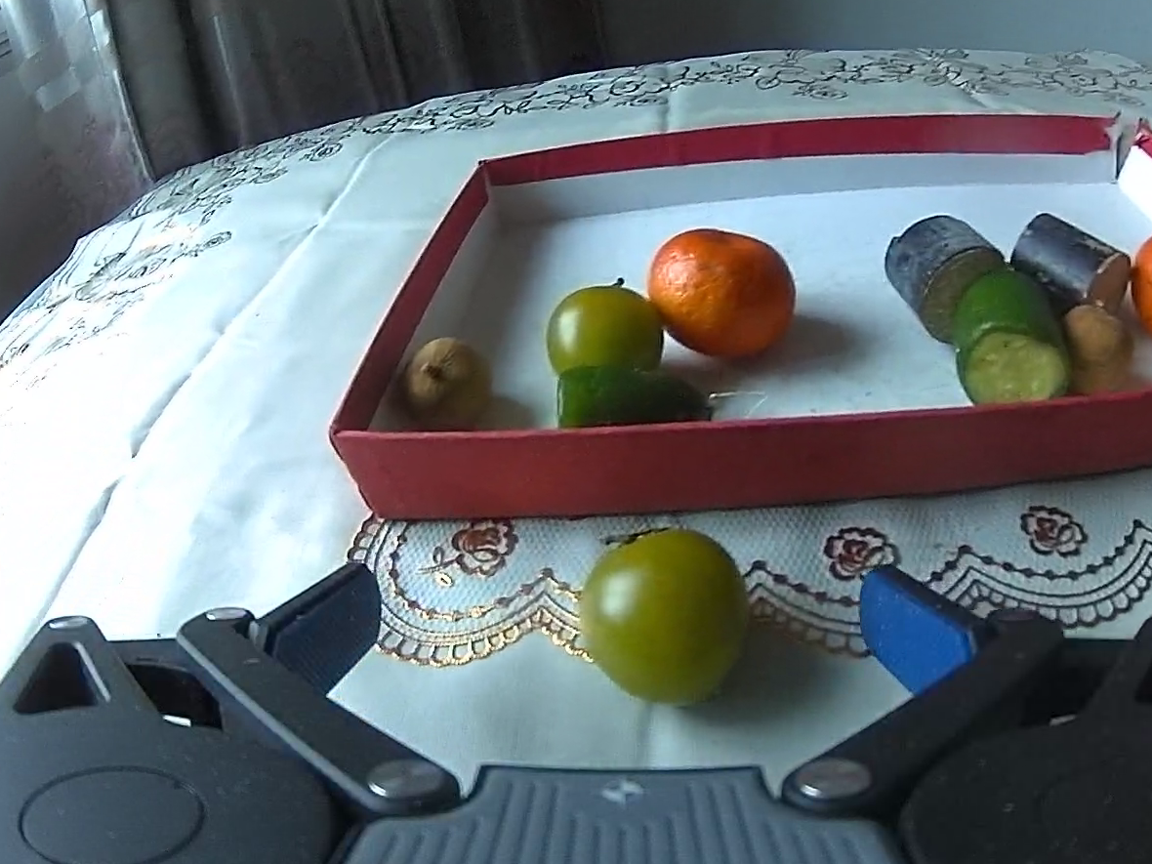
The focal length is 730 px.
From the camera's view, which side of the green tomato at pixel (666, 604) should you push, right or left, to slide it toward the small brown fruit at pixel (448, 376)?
right
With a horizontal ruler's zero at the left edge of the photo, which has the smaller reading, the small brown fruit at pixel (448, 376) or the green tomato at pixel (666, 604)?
the small brown fruit
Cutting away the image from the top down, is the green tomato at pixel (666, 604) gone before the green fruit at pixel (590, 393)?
no
